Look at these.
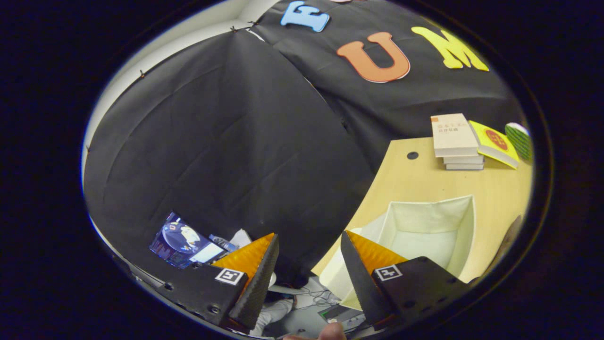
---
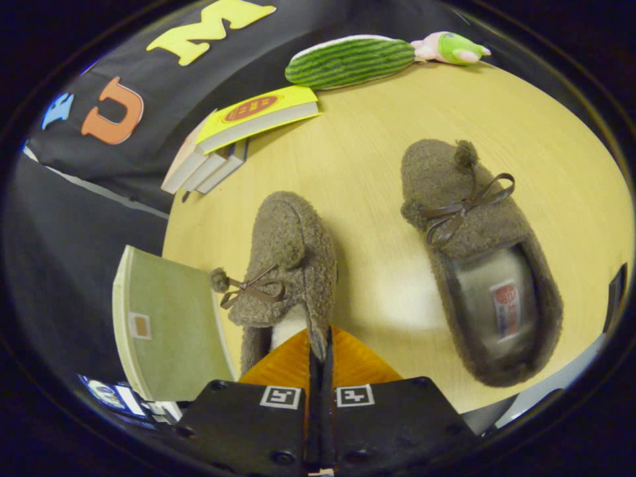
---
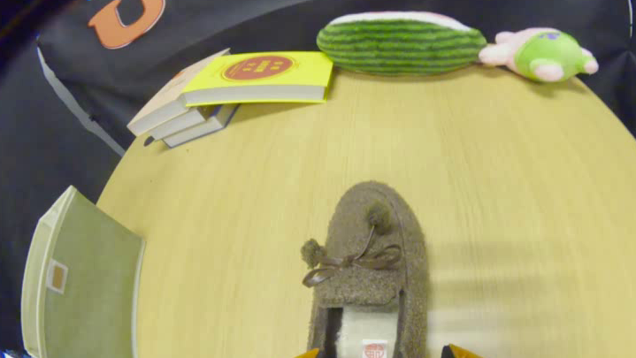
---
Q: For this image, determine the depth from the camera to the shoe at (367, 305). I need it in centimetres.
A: 17.3 centimeters
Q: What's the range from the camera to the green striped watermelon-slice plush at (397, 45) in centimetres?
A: 42.1 centimeters
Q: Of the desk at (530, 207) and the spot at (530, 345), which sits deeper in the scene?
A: the desk at (530, 207)
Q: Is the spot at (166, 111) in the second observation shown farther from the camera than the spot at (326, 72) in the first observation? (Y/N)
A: N
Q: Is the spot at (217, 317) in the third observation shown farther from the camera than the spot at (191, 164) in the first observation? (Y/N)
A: N
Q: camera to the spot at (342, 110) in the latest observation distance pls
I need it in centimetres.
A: 45.0 centimeters
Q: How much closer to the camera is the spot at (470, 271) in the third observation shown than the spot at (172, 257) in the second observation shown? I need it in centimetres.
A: 36.7 centimeters
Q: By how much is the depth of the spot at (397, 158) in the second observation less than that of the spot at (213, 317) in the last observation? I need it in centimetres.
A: 4.2 centimeters
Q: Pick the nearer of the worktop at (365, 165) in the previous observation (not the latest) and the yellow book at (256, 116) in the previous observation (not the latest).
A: the worktop
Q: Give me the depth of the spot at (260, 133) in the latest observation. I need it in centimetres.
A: 49.8 centimeters
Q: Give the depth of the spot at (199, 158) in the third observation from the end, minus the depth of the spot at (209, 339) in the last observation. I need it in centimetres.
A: 37.8 centimeters
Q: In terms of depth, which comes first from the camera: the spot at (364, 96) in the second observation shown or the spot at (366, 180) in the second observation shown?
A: the spot at (366, 180) in the second observation shown
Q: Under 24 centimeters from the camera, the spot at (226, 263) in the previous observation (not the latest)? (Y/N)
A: N
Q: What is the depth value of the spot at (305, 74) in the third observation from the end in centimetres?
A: 73.3 centimeters
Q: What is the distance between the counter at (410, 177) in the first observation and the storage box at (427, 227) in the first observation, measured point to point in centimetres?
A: 29.6 centimeters
